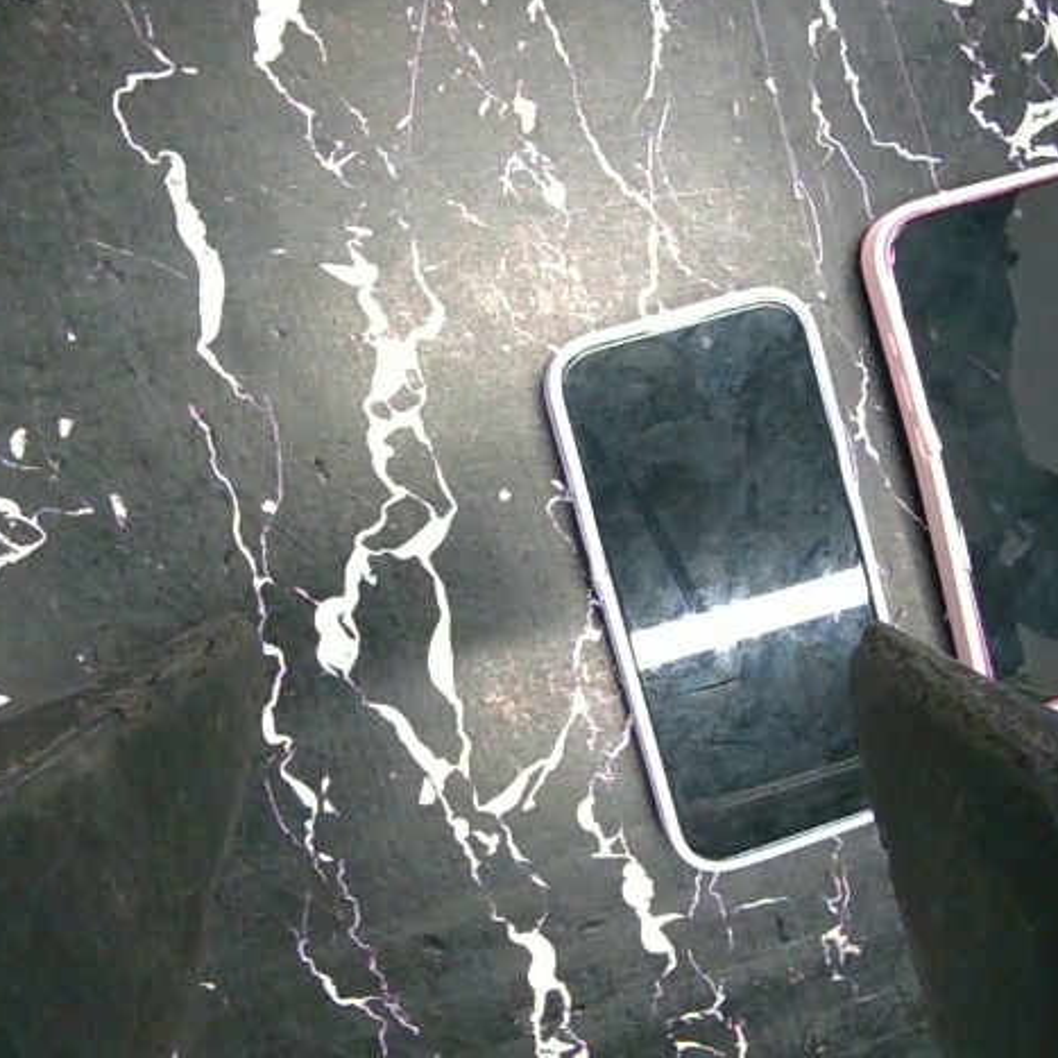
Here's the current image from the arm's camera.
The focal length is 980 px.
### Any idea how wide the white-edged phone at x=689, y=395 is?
7.6cm

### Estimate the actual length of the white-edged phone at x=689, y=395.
15.1cm

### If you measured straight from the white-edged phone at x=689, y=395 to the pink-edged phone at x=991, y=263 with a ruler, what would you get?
9.4cm

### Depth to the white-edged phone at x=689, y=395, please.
26.1cm

